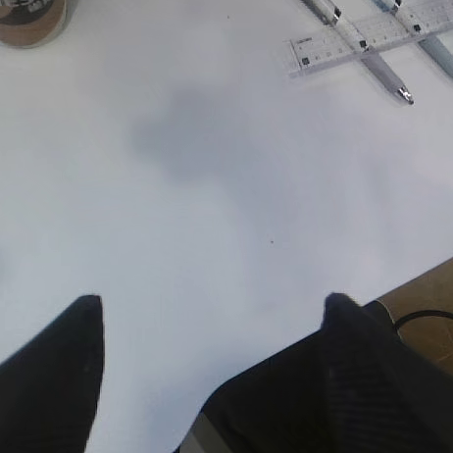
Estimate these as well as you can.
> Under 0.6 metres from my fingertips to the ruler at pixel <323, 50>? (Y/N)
Y
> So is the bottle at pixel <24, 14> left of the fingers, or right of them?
left
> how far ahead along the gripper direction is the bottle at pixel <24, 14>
about 20.8 centimetres
